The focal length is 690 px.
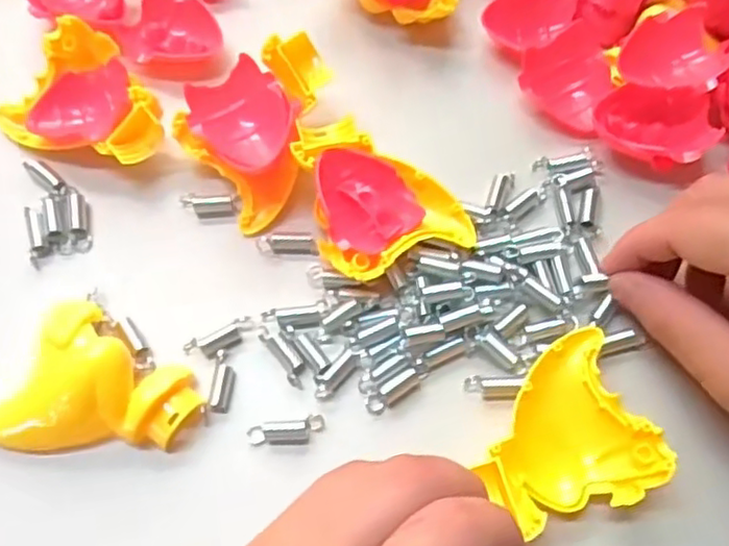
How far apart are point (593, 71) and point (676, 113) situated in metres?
0.040

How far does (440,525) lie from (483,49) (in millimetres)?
226

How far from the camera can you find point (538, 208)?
0.295 metres

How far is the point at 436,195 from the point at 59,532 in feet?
0.619

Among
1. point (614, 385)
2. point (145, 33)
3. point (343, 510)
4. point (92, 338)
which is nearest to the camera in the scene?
point (343, 510)

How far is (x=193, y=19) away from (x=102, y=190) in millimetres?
90

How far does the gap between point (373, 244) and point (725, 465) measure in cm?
15.7

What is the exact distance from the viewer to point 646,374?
26.9 cm

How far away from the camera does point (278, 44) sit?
28.0cm

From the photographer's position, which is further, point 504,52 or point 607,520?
point 504,52

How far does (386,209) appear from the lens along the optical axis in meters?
0.275

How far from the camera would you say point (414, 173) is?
0.280 metres

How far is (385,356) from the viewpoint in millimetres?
263

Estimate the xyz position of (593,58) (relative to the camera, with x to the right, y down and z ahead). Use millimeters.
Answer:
(102, -95, 306)

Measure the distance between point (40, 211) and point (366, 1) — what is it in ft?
0.560

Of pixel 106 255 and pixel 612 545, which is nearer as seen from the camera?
pixel 612 545

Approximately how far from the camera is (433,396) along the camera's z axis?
26.5 centimetres

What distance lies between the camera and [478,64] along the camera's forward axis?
323mm

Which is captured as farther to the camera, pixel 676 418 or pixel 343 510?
pixel 676 418

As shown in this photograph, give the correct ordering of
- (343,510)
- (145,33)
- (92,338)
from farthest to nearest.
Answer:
(145,33) → (92,338) → (343,510)

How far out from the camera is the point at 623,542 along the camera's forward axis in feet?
0.810

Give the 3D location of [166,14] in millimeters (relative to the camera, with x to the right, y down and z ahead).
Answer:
(-91, -118, 316)

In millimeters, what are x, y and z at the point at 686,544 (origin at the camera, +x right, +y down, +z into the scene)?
(115, 97, 247)
